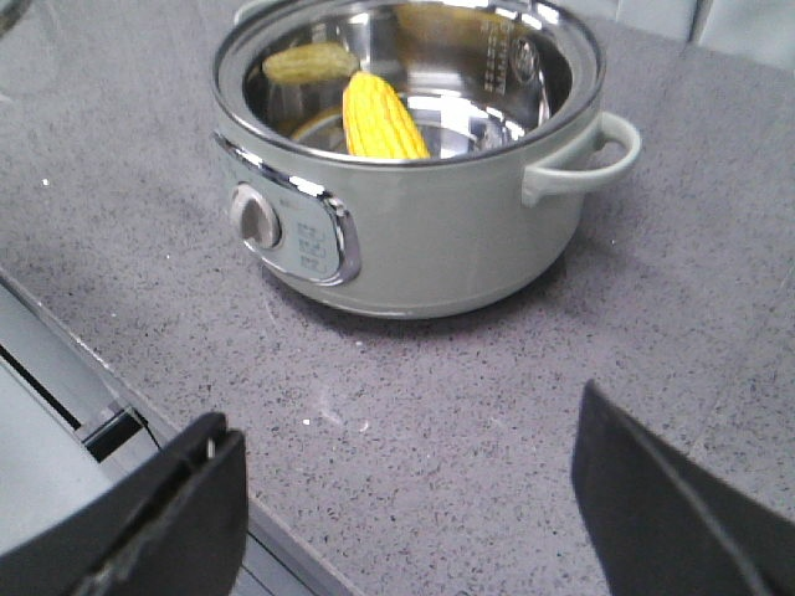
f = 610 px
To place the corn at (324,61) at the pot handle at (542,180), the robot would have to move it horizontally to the right in the image.
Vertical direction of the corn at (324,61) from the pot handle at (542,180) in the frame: up
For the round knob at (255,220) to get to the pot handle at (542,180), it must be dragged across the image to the right.
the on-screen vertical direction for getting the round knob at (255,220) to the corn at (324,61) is up
